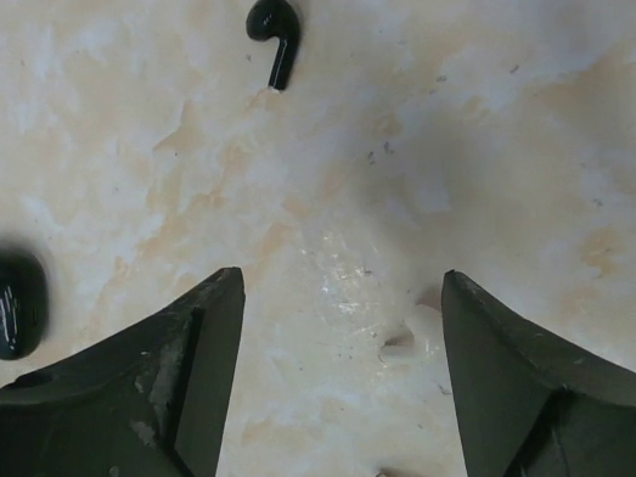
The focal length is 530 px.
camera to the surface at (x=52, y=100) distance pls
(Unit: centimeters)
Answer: 23.3
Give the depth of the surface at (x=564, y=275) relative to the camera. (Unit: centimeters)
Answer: 16.3
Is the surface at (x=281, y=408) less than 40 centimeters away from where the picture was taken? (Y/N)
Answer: Y
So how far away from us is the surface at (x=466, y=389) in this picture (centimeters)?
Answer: 11.7
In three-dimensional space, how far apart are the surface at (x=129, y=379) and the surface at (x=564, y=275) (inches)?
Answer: 5.3
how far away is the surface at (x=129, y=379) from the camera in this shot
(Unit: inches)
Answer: 3.0
